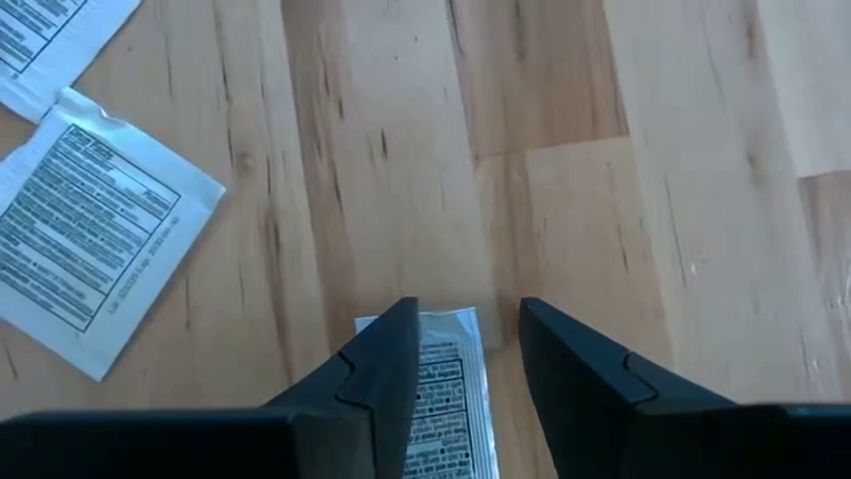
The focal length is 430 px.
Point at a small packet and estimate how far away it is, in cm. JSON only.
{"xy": [448, 387], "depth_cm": 11.0}
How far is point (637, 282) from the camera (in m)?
0.116
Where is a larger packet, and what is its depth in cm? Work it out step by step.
Location: (92, 236)
Edge pixels: (15, 325), (142, 134)
Span in the image = √((142 - 15)² + (325 - 134)²) = 229 px
Real span ≈ 5.8 cm
Depth = focal length · real span / span in the image = 430 · 5.8 / 229 = 10.9 cm
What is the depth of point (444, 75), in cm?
11.7
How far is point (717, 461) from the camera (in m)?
0.042
